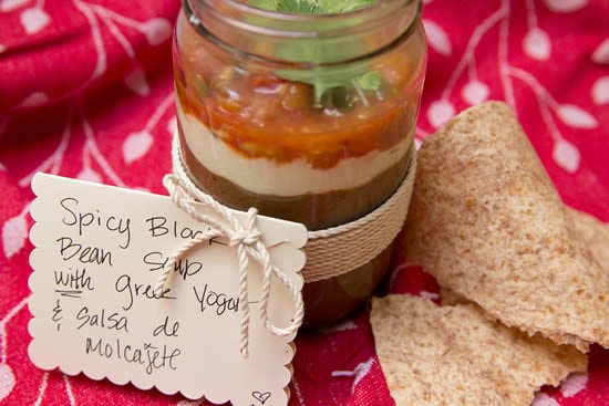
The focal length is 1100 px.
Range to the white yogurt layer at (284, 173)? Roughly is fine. That's 14 inches.
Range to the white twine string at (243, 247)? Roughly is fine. That's 14 inches.
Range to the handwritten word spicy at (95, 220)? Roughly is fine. That's 14 inches.
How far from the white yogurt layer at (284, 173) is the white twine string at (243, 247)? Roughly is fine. I'd say 1 inch.
